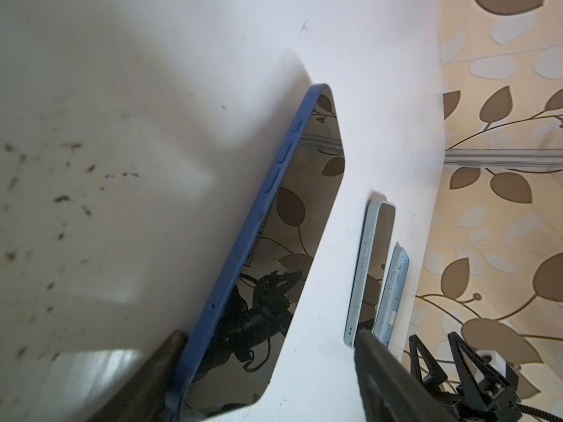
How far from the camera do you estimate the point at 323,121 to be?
0.133 m

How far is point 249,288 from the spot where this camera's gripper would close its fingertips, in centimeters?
2.5

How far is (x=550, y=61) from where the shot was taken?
430 mm

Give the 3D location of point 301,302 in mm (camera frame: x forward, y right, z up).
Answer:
(168, 14, -61)

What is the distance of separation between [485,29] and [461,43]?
0.035 m

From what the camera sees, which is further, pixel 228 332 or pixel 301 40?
pixel 301 40

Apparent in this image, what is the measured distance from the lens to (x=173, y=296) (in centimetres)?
8.9

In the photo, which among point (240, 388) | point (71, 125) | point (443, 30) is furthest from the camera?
point (443, 30)

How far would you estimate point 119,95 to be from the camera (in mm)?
66

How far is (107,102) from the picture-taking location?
0.211 ft

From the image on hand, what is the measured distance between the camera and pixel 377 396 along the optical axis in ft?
0.266

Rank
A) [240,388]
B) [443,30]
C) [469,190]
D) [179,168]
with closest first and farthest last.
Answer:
[179,168]
[240,388]
[443,30]
[469,190]

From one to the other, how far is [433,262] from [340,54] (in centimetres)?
68.7

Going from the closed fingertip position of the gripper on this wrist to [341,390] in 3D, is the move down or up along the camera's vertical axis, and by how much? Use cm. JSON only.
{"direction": "down", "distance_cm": 13.4}

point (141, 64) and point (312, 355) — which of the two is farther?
point (312, 355)

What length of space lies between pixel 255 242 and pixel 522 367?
29.34 inches

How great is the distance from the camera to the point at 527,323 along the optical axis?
1.804 ft

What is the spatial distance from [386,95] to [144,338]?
0.889 feet

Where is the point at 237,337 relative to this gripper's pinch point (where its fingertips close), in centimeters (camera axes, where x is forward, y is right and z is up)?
(1.1, -1.7, -0.3)

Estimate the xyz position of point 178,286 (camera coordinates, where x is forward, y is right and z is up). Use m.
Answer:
(0.090, -0.040, -0.028)

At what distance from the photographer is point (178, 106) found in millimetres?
80

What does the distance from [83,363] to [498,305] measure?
0.792 meters

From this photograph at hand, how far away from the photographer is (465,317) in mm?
605

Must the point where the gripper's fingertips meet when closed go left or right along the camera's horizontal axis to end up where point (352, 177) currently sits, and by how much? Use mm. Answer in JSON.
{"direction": "right", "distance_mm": 63}

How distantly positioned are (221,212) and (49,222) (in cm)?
5.5

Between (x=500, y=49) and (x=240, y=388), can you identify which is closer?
(x=240, y=388)

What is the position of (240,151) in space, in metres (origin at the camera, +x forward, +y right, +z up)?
(0.104, -0.019, 0.025)
